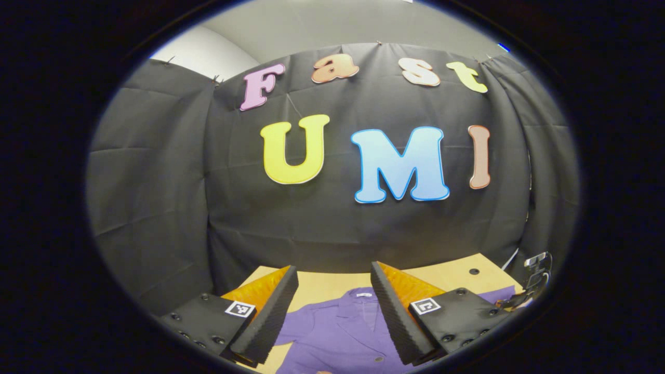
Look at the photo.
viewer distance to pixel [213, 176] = 36.5in
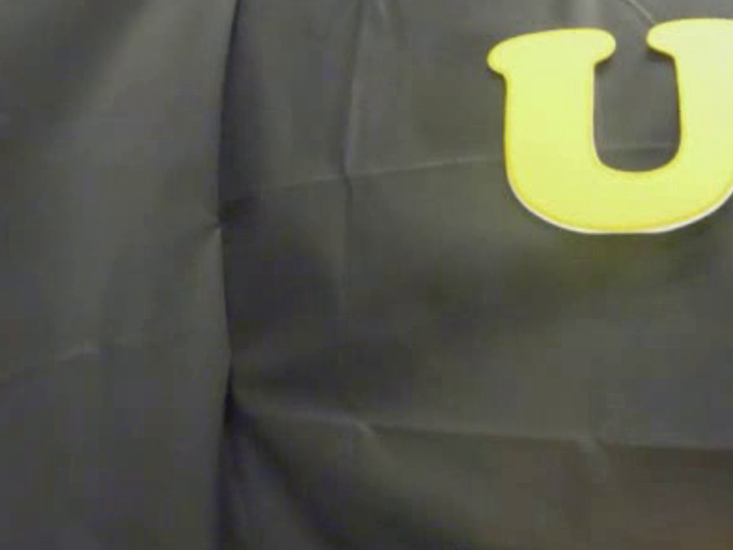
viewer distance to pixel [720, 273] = 26.3in
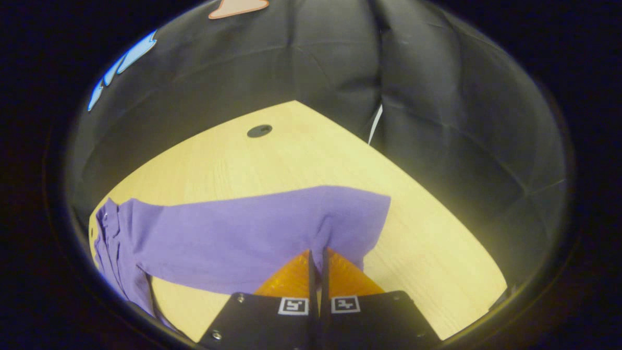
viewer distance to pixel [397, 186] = 8.1in
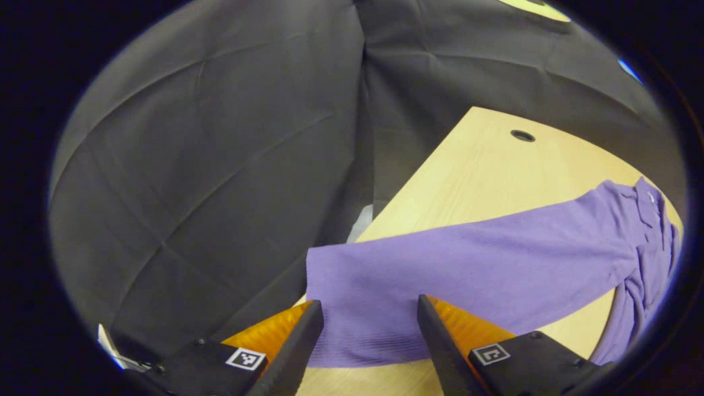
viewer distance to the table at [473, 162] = 10.9in
